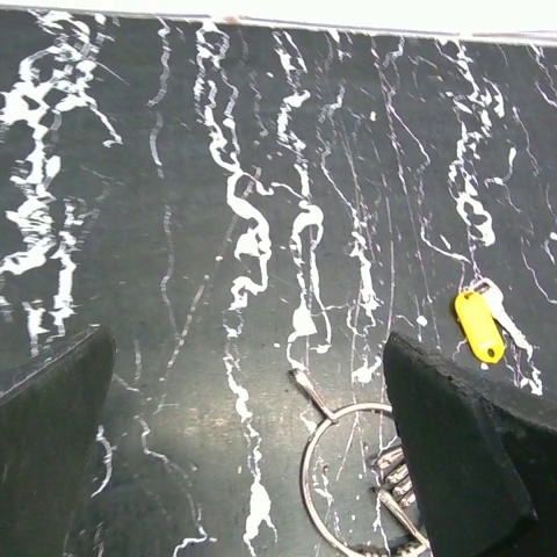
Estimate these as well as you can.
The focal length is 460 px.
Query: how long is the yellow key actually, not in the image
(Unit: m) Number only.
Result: 0.050
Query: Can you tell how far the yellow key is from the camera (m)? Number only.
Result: 0.296
